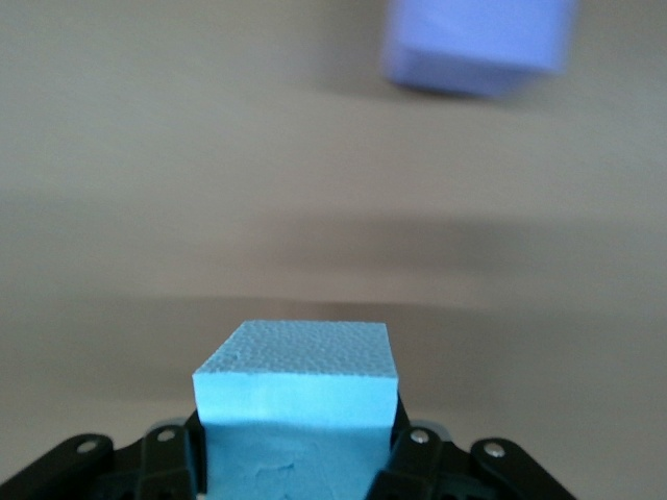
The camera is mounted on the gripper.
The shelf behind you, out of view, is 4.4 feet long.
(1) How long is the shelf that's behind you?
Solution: The shelf behind me is 4.4 feet long.
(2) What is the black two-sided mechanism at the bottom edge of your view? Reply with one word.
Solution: Gripper
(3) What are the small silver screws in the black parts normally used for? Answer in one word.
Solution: Fastening
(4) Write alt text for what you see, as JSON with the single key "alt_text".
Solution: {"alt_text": "A light blue block held between black gripper fingers, with a blurry purple-blue block farther off on a plain pale surface."}
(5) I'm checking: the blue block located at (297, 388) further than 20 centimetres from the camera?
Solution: No.
